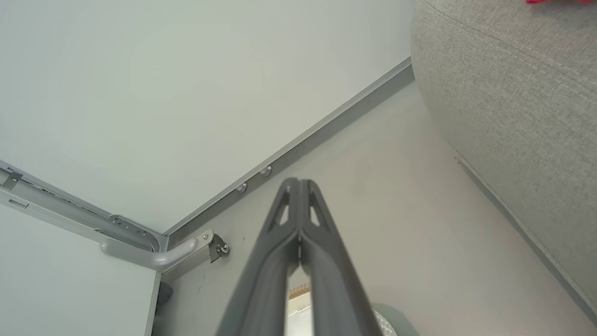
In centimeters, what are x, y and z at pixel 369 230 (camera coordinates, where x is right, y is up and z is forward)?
(13.9, -12.2, 58.3)

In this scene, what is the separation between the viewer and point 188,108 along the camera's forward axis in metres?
0.656

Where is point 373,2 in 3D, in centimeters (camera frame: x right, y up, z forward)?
(14.8, 32.6, 57.8)

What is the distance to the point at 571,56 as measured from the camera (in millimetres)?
182

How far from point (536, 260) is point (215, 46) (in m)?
0.636

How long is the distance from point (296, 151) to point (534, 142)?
676 mm

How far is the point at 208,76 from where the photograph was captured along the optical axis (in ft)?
2.022

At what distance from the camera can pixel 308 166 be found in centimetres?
80.1

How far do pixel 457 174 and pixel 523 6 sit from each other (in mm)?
368

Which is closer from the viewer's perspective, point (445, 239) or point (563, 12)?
point (563, 12)

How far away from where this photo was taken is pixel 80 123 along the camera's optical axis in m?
0.629

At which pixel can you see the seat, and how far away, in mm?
[553, 85], 192 mm

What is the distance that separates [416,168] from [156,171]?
624 millimetres

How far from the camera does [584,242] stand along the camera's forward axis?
0.210m

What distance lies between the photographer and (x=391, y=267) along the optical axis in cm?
52.1

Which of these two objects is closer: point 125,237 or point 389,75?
point 389,75

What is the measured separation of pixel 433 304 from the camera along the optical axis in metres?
0.453

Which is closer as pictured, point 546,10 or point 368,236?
point 546,10
